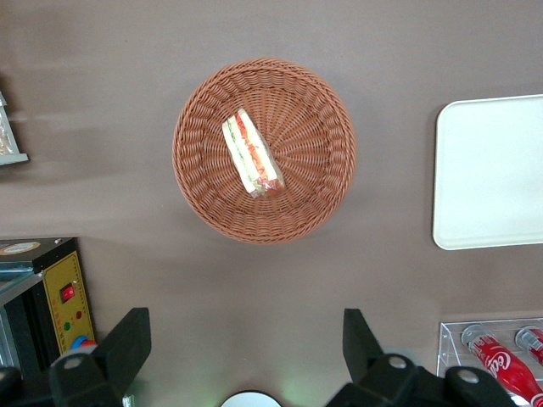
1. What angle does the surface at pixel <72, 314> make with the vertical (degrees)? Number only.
1
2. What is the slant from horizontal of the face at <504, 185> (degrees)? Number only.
0
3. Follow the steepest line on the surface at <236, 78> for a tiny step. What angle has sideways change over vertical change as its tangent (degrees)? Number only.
28
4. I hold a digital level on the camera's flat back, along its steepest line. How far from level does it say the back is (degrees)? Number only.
13
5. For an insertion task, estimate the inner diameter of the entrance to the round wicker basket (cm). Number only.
27.3
